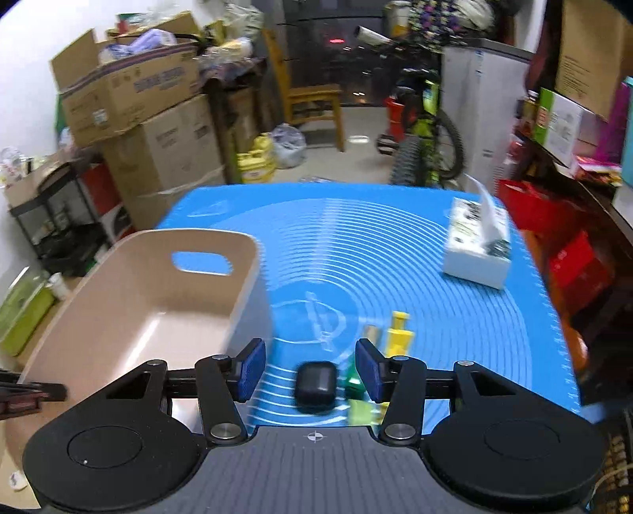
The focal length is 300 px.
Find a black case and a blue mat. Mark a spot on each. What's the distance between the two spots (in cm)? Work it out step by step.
Black case: at (315, 386), depth ~ 25.9 cm
Blue mat: at (396, 245), depth ~ 42.4 cm
Difference across the image ~ 18.9 cm
Depth difference = 42.4 - 25.9 = 16.5 cm
Total distance = sqrt(difference across the image**2 + depth difference**2) = sqrt(18.9**2 + 16.5**2) = 25.1 cm
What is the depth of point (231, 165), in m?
1.293
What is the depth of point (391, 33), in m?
1.684
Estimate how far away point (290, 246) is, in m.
0.442
